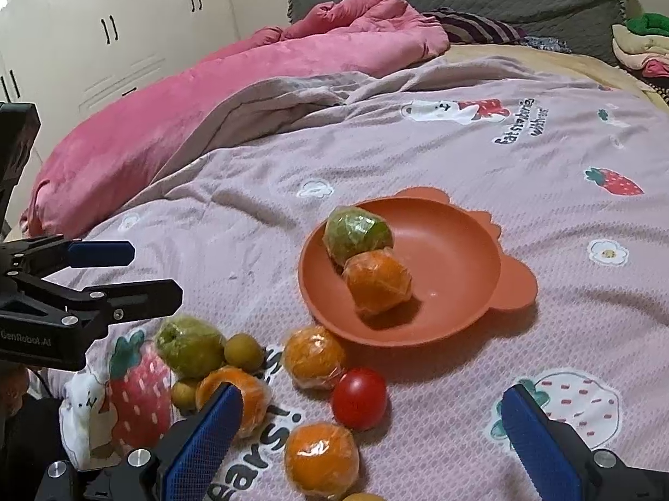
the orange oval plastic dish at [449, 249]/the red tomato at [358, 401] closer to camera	red tomato
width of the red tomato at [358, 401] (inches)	1.1
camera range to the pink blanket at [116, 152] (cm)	34.5
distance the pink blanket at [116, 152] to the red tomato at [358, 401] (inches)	19.0
